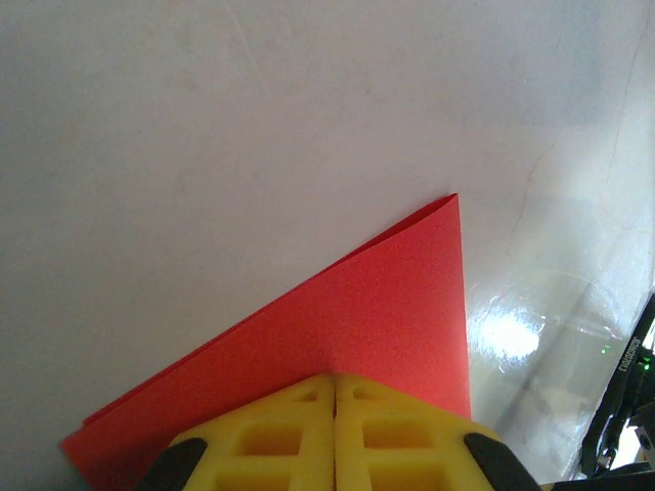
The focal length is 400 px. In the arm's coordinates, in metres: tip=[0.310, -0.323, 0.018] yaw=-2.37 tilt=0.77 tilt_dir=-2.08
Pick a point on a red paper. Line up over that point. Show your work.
Red paper: at (379, 316)
Where the gripper would land: (329, 391)
Error right in the image ≈ 0.017 m
Error up in the image ≈ 0.014 m
Image right, in the arm's axes = (cos(yaw), sin(yaw)) = (cos(-2.37), sin(-2.37)) = (-0.717, -0.697)
Image up, in the arm's axes = (-sin(yaw), cos(yaw)) = (0.697, -0.717)
Move = error right · image right + error up · image up = 0.017 · (-0.717, -0.697) + 0.014 · (0.697, -0.717) = (-0.002, -0.022) m
New position = tip + move = (0.310, -0.323) + (-0.002, -0.022) = (0.308, -0.345) m
Distance to move = √((-0.002)² + (-0.022)²) = 0.022 m
Lined up to begin with (within 0.02 m)? 0.022 ≥ 0.02, so no
